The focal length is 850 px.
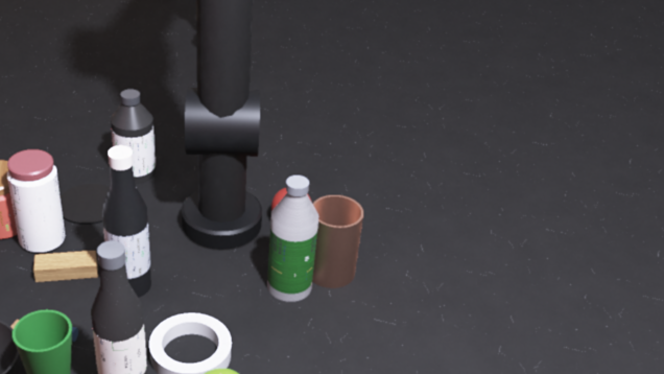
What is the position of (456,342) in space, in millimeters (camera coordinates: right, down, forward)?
(172, 215, 1182)

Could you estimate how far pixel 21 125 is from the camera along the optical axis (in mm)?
1518

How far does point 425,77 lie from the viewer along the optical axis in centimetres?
179.0

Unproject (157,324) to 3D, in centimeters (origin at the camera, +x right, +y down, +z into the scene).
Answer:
(-24.1, 18.9, 115.5)

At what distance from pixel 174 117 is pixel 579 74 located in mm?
874

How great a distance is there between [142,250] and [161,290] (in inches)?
3.40

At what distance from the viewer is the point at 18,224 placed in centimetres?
122.2

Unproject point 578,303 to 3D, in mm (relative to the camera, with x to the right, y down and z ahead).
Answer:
(363, 172, 1270)

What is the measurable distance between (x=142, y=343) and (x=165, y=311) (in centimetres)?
17.3

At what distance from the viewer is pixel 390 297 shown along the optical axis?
48.94 inches

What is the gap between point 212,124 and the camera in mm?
1180

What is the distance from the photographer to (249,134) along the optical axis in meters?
1.190

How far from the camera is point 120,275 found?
3.065 ft

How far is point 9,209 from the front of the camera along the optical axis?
4.058 ft

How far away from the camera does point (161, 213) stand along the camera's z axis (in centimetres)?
135.1

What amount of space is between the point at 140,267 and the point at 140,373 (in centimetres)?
18.6
